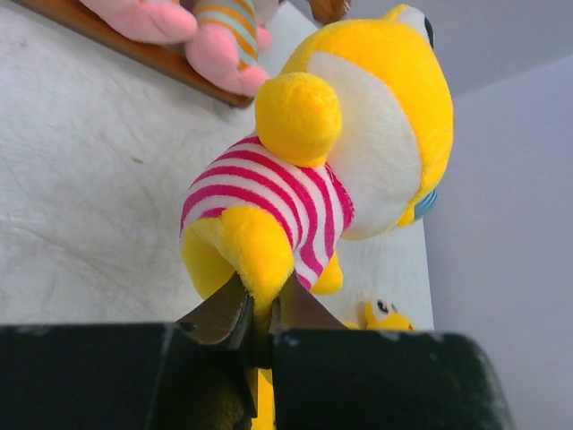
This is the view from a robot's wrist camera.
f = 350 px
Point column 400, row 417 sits 2.8 cm from the camera.
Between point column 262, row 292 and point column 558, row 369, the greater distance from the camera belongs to point column 558, row 369.
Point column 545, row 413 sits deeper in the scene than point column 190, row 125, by 31.0 cm.
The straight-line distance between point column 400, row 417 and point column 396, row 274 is 71.2 cm.
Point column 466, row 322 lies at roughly 82.0 cm from the camera.
